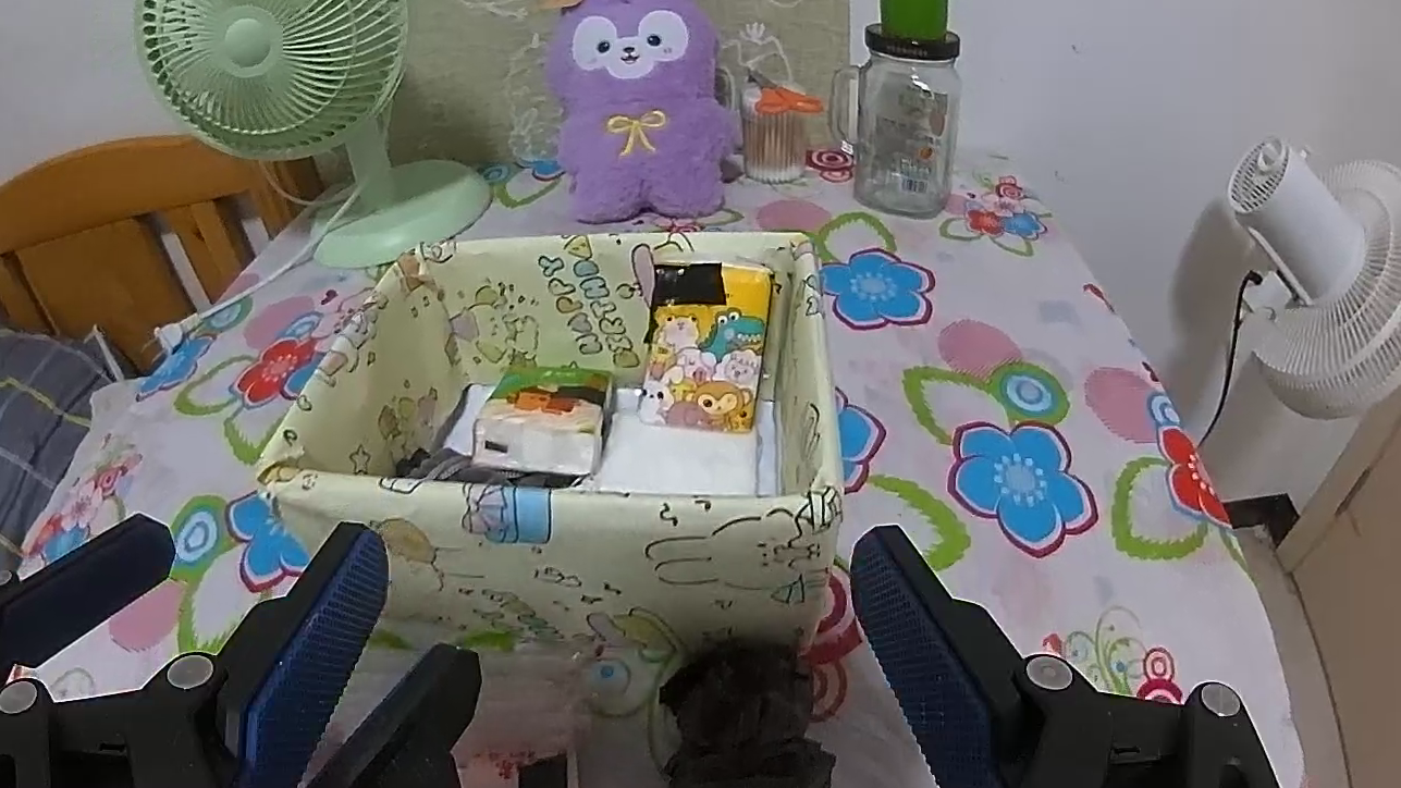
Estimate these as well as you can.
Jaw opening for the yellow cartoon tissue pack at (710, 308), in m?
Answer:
0.050 metres.
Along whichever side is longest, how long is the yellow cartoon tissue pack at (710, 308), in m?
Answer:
0.073 metres.
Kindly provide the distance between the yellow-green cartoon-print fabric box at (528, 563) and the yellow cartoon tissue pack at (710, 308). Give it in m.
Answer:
0.132 metres.
